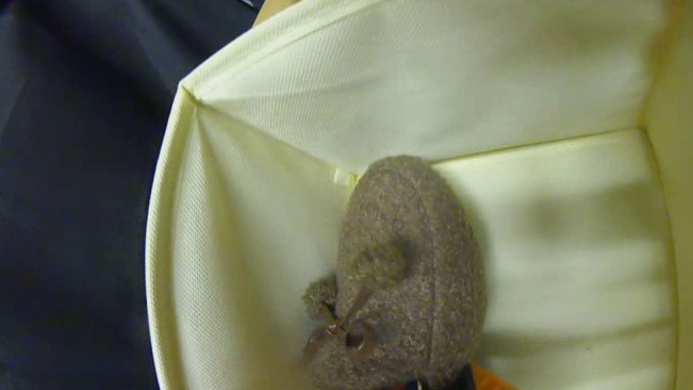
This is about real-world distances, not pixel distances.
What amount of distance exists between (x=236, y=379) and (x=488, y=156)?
0.188m

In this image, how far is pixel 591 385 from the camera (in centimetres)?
14.1

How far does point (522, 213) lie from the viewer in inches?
7.10

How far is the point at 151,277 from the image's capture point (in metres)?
0.107

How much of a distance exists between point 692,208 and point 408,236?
0.139 meters

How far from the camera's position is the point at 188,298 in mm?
116

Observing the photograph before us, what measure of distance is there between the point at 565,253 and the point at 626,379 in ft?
0.341

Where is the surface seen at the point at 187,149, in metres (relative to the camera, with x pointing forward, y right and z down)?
(0.127, -0.063, -0.021)

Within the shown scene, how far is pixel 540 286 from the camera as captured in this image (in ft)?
0.557

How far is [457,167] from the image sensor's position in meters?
0.203

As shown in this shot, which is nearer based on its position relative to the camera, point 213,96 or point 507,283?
point 213,96

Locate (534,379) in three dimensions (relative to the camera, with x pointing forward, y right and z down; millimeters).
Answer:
(162, 110, 130)

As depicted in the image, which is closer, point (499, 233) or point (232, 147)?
point (232, 147)

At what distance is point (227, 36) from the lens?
717 millimetres

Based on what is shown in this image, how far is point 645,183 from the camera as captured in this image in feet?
0.463

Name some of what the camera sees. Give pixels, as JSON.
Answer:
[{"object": "grey-brown fuzzy shoe", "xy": [407, 279]}]

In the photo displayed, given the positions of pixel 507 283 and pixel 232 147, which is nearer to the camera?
pixel 232 147

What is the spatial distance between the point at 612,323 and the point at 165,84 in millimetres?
855
